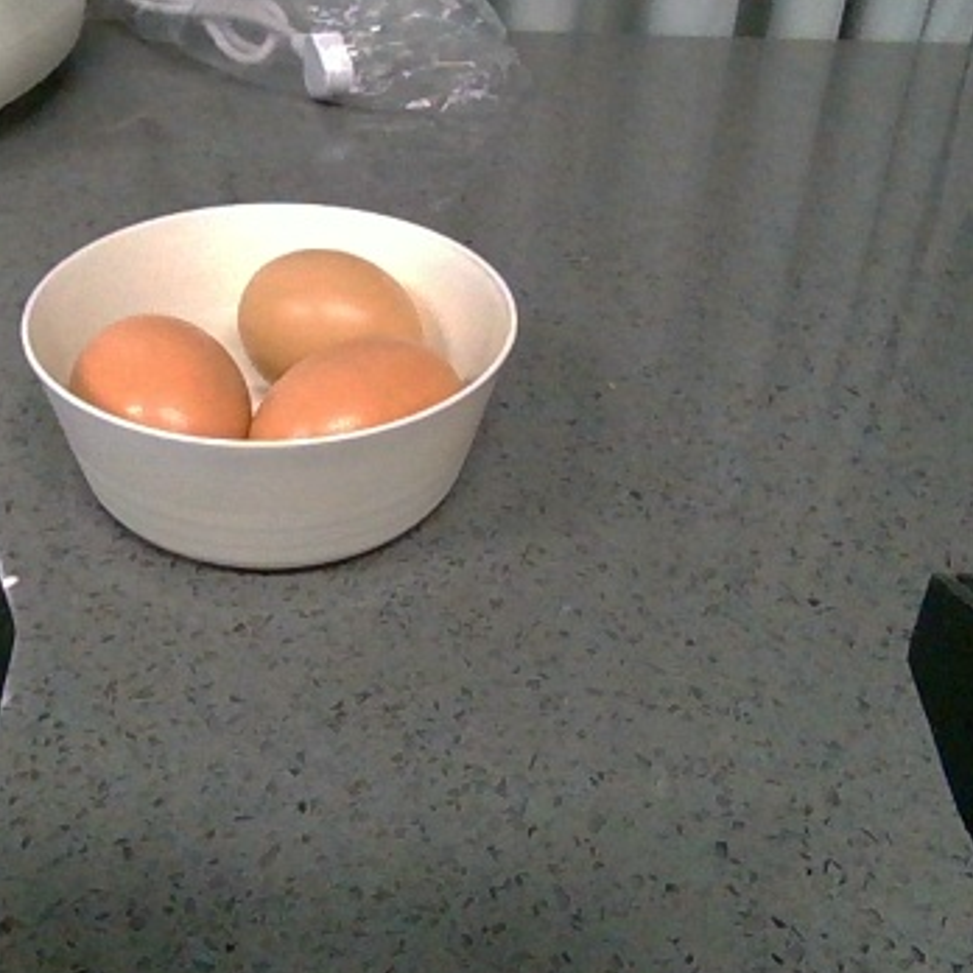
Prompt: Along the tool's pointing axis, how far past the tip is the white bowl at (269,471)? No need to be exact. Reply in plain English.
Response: 106 mm from the fingertips.

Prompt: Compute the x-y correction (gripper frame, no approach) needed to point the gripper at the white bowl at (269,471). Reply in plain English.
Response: Go 25 mm left and 63 mm down.

